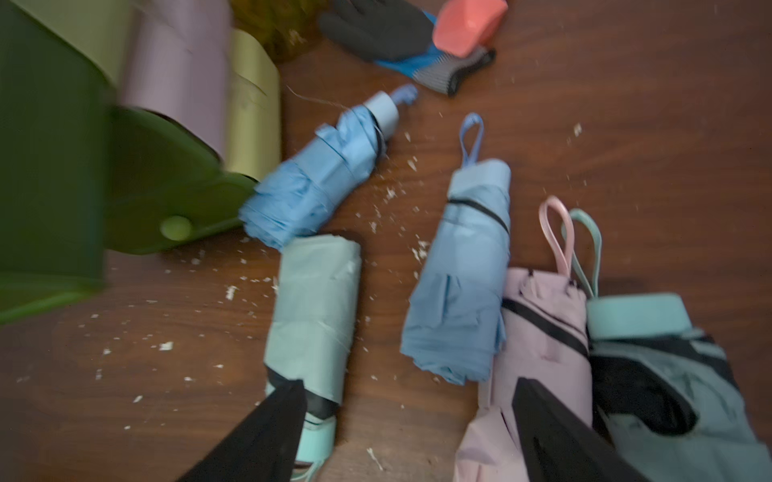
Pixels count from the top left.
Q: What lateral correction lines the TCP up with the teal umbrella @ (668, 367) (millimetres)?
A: The off-center distance of the teal umbrella @ (668, 367) from the gripper centerline is 151 millimetres right.
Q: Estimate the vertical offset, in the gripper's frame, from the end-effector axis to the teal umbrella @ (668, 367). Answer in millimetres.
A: The gripper's vertical error to the teal umbrella @ (668, 367), expressed in its own frame, is 38 millimetres down.
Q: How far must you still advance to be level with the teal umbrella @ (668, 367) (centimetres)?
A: The forward distance from the fingertips along the approach axis to the teal umbrella @ (668, 367) is 4 centimetres.
